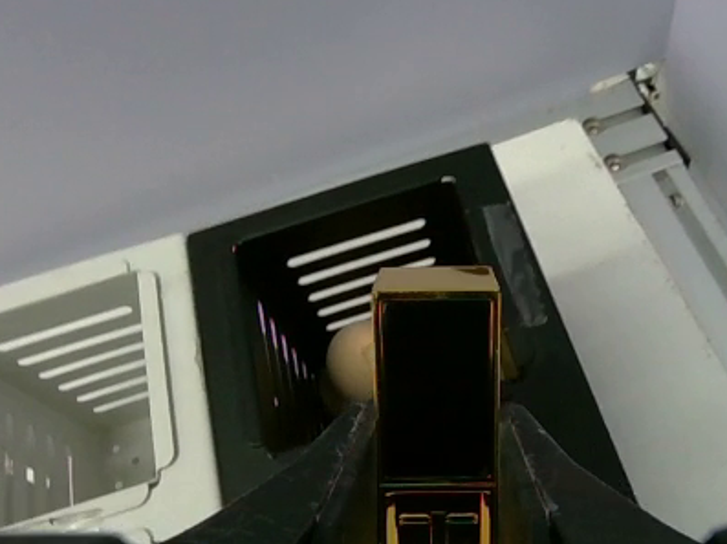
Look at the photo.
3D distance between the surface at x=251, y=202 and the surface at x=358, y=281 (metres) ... 0.179
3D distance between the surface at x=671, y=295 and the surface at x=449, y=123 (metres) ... 0.164
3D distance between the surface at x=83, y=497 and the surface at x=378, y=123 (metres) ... 0.242
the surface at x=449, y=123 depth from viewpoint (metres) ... 0.425
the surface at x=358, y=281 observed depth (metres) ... 0.273
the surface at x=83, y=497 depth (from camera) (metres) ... 0.311
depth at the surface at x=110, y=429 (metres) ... 0.332
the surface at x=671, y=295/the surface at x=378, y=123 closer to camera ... surface at x=671, y=295
